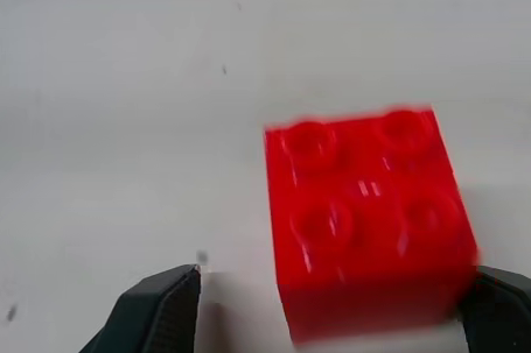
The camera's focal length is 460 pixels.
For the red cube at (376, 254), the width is 3 centimeters.
